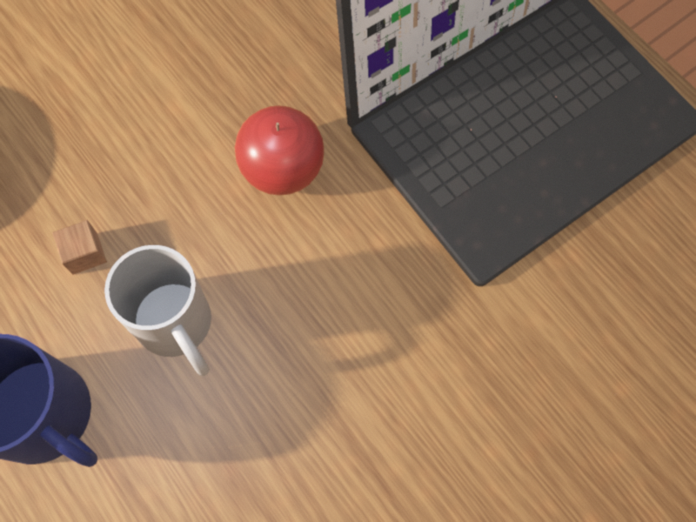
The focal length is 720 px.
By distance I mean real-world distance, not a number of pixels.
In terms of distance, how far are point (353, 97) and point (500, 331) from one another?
0.253 m

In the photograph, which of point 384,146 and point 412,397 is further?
point 384,146

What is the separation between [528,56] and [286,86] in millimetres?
249

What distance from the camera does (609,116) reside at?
0.716m

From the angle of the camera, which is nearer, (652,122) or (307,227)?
(307,227)

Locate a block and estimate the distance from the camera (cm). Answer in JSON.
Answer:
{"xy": [79, 247], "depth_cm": 62.2}

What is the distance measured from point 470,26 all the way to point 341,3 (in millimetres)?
182

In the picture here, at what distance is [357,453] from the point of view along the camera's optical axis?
0.605 metres

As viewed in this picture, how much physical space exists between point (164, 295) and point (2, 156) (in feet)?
0.705

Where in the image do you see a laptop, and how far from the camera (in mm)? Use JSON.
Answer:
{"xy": [503, 116], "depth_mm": 710}

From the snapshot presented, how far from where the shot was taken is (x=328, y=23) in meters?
0.752

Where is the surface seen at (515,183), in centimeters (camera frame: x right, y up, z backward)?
(16.0, 7.4, -68.6)

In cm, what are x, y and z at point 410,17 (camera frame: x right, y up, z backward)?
(5.4, 21.3, -62.8)

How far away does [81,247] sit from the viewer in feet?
2.041

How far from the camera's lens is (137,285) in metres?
0.607

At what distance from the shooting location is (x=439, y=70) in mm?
719

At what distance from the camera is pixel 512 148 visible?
69.7 cm

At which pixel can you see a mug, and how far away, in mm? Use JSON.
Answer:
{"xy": [157, 298], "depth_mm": 638}

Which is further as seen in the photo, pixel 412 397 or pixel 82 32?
pixel 82 32

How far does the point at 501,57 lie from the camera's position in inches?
28.84
